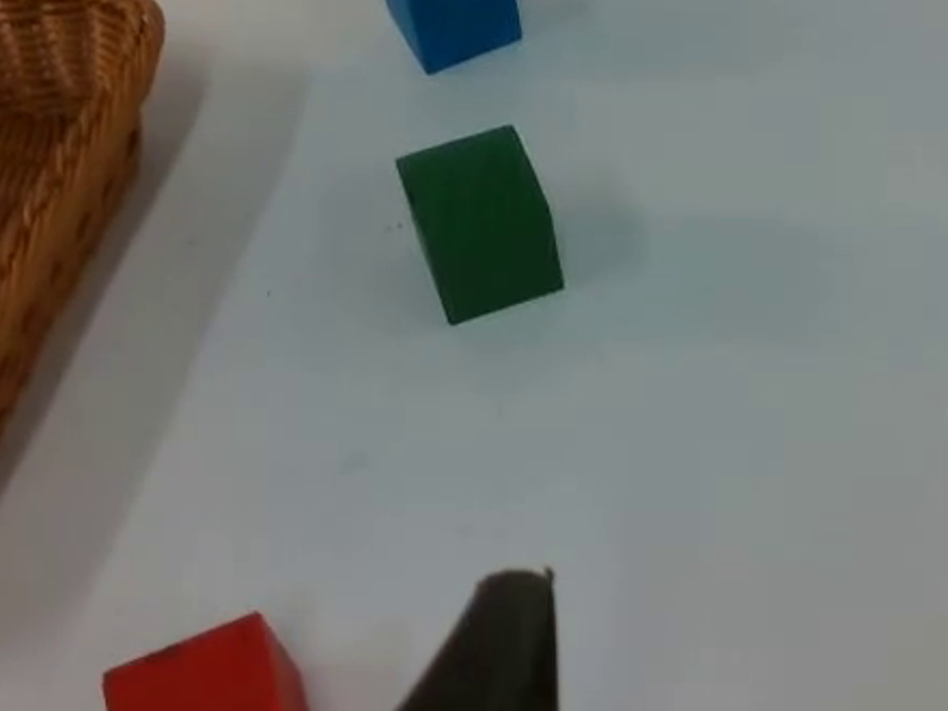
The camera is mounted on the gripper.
estimated width of the green block at (479,210) (millimeters) = 48
distance camera to the green block at (479,210) (millimeters) = 488
the green block at (479,210) longest visible dimension (millimeters) = 67
the wicker basket at (39,63) distance from viewpoint (millimeters) = 578
the green block at (479,210) ↔ the wicker basket at (39,63) distance (millimeters) = 230
